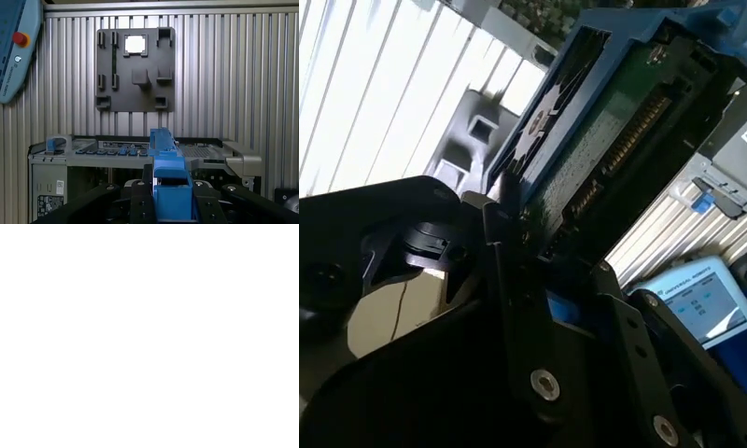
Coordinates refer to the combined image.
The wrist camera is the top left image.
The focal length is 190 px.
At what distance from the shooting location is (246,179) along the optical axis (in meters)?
0.316

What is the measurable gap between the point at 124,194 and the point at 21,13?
1.867ft

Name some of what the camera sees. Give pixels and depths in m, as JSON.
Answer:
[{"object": "disk", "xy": [163, 140], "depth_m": 0.188}, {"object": "case", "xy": [140, 156], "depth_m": 0.340}]

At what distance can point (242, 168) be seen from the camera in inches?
12.45

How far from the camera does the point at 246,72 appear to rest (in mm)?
483

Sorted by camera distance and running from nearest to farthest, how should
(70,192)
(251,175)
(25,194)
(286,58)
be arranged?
(251,175) < (70,192) < (286,58) < (25,194)

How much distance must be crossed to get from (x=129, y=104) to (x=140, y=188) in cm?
38.4

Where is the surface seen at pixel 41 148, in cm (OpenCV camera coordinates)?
(-20.9, 6.6, 35.7)

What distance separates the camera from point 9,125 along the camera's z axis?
0.507 metres

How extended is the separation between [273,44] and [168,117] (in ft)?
1.095

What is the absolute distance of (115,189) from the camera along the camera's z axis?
10.7 centimetres

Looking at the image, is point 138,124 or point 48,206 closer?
point 48,206

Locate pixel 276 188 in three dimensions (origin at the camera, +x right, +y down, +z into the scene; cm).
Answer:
(33.7, 19.6, 48.5)

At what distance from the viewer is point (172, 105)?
0.485 meters

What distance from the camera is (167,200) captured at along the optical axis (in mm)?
107

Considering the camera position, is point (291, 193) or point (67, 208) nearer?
point (67, 208)

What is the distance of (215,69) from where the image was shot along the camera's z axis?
1.604 feet

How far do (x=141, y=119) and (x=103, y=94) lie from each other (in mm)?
119
